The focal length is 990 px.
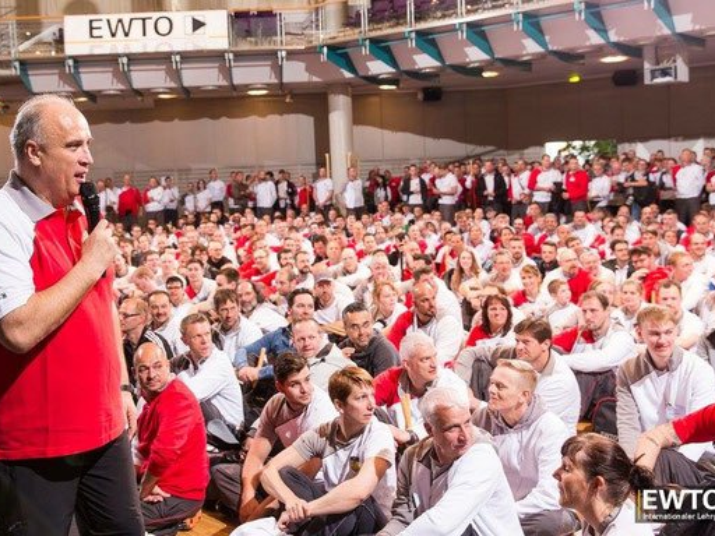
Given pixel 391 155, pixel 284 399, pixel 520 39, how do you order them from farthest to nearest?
pixel 391 155
pixel 520 39
pixel 284 399

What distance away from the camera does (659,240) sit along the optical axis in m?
10.5

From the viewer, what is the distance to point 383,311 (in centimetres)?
777

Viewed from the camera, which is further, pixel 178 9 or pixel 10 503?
pixel 178 9

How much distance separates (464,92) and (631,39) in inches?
388

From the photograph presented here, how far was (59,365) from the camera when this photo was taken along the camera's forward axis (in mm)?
2037

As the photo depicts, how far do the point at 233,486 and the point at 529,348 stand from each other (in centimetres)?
178

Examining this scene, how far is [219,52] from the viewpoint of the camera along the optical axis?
61.2 feet

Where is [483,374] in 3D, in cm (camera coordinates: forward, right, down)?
(569, 72, 61)

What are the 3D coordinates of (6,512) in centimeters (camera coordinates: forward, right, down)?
(210, -75, 52)

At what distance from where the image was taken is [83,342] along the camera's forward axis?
2.07m

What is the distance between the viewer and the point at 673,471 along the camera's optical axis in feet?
13.7

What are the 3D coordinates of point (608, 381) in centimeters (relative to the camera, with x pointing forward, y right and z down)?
(634, 160, 73)

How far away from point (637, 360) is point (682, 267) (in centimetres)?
330

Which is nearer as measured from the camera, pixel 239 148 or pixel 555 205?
pixel 555 205

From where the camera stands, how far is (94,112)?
75.0 ft

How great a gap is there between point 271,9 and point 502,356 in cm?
1431

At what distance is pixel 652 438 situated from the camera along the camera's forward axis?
3.92m

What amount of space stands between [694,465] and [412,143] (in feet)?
65.4

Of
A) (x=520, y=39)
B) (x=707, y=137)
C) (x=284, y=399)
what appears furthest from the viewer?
(x=707, y=137)

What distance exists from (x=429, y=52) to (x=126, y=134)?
890 cm

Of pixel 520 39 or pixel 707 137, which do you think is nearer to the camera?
pixel 520 39

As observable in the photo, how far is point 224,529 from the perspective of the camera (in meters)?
5.31
